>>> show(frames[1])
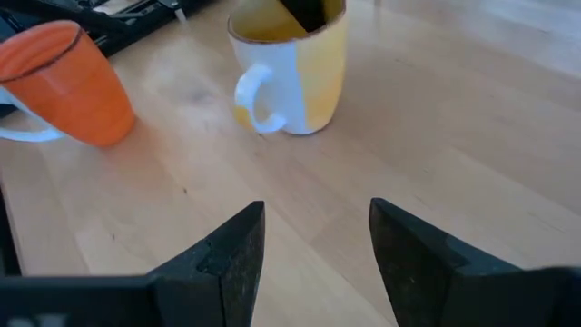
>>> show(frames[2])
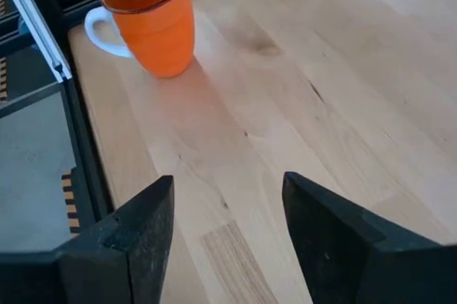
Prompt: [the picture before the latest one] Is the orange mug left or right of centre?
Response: left

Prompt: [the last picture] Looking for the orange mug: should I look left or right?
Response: left

